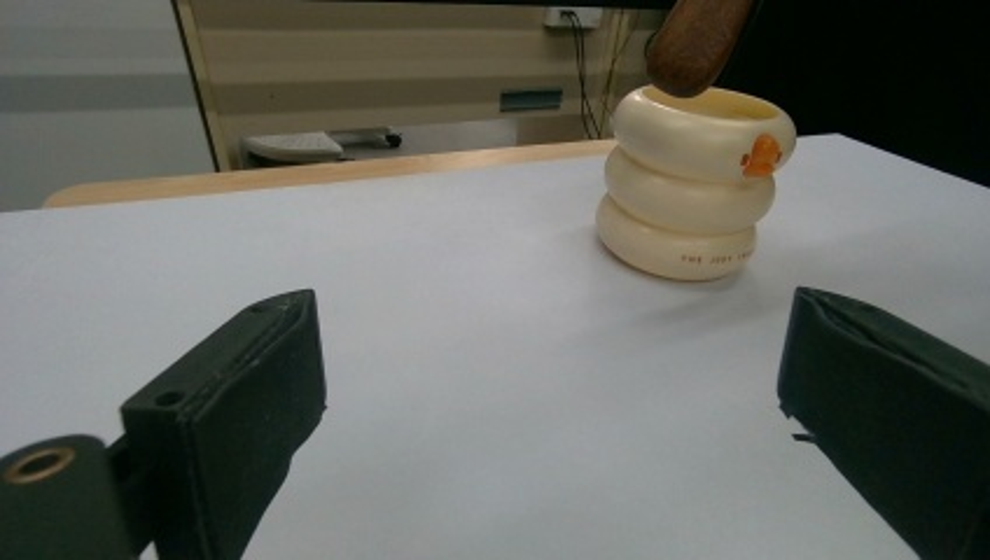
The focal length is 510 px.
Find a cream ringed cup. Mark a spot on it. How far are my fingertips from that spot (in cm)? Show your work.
Where the fingertips would meet: at (539, 313), depth ≈ 11.4 cm
Cream ringed cup: at (694, 180), depth ≈ 27.9 cm
Forward = object depth - fingertip depth = 27.9 - 11.4 = 16.5 cm
Right of the fingertips ≈ 10.0 cm
Down from the fingertips ≈ -6.2 cm
Distance = √(forward² + right² + down²) = √(16.5² + 10.0² + (-6.2)²) = 20.3 cm
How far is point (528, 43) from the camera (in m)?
1.463
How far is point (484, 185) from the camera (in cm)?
41.7
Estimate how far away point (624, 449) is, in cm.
20.5
